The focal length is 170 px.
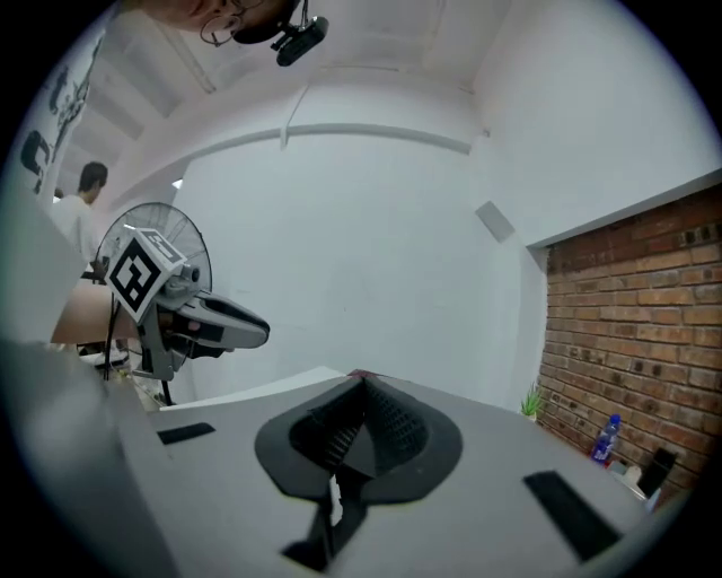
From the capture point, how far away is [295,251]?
943 millimetres

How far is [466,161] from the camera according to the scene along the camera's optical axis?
39.41 inches

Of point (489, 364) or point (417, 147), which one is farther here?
point (417, 147)

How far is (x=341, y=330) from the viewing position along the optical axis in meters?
0.90

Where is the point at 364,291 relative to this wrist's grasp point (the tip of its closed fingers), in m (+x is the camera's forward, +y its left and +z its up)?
(0.810, -0.021, 0.026)

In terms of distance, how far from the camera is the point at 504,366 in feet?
2.48

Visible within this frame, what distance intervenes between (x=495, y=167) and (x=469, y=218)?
46.1 centimetres

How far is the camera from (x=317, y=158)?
3.294ft

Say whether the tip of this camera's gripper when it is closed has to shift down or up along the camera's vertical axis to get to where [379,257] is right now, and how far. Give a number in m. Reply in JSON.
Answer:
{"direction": "up", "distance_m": 0.214}

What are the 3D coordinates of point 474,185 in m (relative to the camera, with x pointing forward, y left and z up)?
(0.951, -0.777, 0.702)

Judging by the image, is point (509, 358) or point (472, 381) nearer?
point (509, 358)

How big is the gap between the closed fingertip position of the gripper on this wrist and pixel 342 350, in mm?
840

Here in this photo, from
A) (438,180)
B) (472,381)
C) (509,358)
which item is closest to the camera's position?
(509,358)

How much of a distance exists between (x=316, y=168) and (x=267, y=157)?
0.46 m

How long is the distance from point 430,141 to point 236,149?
1.63 metres

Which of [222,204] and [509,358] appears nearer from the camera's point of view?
[509,358]

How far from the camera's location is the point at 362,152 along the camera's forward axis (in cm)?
100.4

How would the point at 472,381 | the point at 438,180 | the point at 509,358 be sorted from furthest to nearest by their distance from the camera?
the point at 438,180
the point at 472,381
the point at 509,358

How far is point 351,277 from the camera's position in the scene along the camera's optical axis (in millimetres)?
925

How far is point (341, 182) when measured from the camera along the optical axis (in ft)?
3.22

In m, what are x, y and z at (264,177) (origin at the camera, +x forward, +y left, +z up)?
(0.998, 0.701, 0.783)

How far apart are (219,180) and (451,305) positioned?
1.96m

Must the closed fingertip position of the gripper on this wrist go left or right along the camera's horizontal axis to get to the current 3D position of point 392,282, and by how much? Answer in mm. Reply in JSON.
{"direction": "right", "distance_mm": 170}

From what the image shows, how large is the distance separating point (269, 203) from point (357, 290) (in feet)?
2.69

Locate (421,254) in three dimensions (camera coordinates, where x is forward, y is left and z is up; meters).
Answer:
(0.934, -0.338, 0.185)

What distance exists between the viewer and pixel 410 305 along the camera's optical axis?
2.975ft

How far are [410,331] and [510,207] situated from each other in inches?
39.76
